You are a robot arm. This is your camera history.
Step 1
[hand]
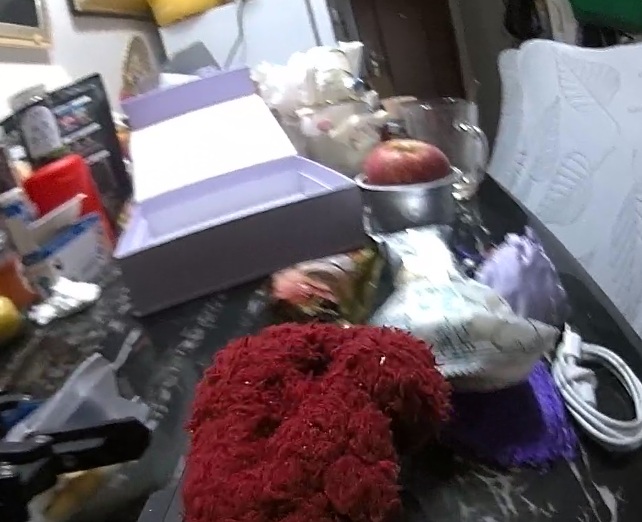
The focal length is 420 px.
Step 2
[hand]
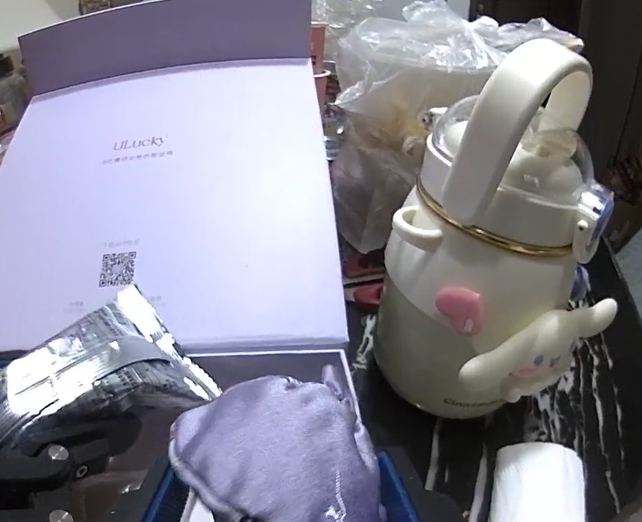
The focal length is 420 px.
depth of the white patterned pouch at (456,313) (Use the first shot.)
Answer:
6.1 inches
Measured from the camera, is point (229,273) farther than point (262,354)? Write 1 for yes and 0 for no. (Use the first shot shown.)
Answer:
1
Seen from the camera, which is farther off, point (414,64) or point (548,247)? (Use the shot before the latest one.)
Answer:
point (414,64)
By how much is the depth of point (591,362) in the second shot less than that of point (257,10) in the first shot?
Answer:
33.1 inches
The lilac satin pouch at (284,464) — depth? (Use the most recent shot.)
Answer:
3.5 inches
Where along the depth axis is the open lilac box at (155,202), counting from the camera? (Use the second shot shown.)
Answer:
8.6 inches
